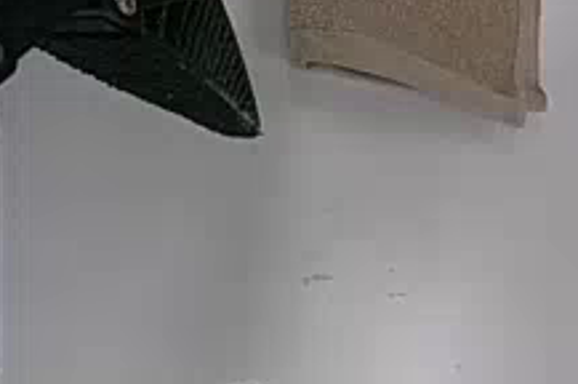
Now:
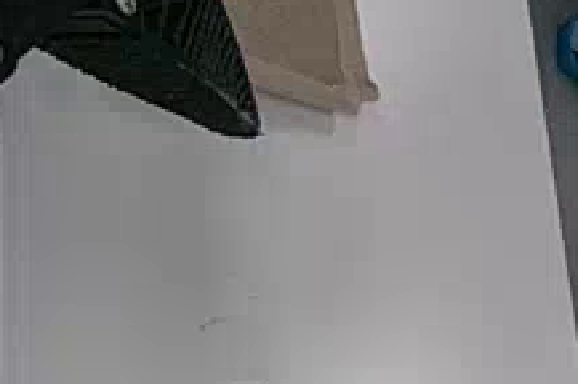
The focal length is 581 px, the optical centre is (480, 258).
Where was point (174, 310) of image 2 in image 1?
[283, 262]
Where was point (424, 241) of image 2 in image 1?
[538, 238]
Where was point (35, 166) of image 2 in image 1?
hidden
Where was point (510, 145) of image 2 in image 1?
out of view
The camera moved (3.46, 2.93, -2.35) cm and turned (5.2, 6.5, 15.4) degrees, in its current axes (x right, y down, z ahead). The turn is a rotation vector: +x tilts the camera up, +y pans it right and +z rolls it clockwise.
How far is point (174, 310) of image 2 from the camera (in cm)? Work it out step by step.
In image 1: (283, 262)
Lens distortion: small
Corrected for the turn = (283, 262) rotated by (-5.2, -6.5, -15.4) degrees = (221, 380)
Parallax in y = 380 - 310 = 70 px
Pixels from centre = 380 - 258 = 122 px
Depth = (focal length * move down - pixels from centre * move ahead) / parallax = (581 * 2.93 - 122 * (-2.35)) / 70 = (1702.33 - (-286.7)) / 70 = 1989.03 / 70 = 28.4 cm
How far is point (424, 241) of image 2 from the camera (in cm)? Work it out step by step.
In image 1: (538, 238)
Lens distortion: small
Corrected for the turn = (538, 238) rotated by (-5.2, -6.5, -15.4) degrees = (472, 284)
Parallax in x = 472 - 424 = 48 px
Pixels from centre = 472 - 480 = -8 px
Depth = (focal length * move right - pixels from centre * move ahead) / parallax = (581 * 3.46 - (-8) * (-2.35)) / 48 = (2010.26 - 18.8) / 48 = 1991.46 / 48 = 41.5 cm
